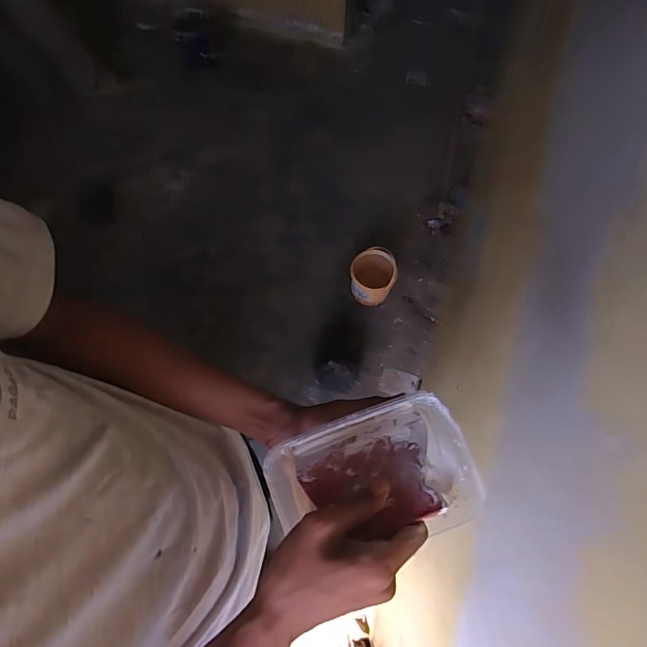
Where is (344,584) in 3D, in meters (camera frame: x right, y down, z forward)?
(0.014, 0.178, 0.294)

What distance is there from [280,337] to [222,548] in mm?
1286

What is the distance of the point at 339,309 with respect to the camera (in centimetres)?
159.9

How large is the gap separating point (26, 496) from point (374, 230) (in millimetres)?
1486

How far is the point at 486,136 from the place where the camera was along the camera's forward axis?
1761mm

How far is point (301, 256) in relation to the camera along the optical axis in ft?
5.171

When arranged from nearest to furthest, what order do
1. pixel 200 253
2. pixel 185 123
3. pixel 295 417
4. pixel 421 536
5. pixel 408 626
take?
pixel 421 536, pixel 295 417, pixel 408 626, pixel 200 253, pixel 185 123

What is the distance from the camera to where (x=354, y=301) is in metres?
1.574

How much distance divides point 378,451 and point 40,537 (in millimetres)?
248

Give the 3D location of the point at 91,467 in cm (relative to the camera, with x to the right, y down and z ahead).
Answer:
(-15.5, 9.6, 28.8)

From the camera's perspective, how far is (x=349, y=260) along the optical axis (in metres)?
1.557

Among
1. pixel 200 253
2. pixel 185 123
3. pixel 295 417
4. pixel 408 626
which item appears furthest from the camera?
pixel 185 123

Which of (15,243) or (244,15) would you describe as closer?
(15,243)

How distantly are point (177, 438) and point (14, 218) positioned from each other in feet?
0.722

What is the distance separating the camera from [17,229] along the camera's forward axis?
12.88 inches

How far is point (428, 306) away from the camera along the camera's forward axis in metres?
1.566

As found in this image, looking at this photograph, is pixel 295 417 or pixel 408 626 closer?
pixel 295 417

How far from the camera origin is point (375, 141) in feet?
6.107

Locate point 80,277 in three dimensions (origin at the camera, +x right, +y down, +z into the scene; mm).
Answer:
(-814, -154, 1448)

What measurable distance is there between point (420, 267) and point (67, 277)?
123.4cm

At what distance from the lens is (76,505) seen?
0.268 m

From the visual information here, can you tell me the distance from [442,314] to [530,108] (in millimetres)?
850

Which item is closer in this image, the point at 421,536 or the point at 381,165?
the point at 421,536
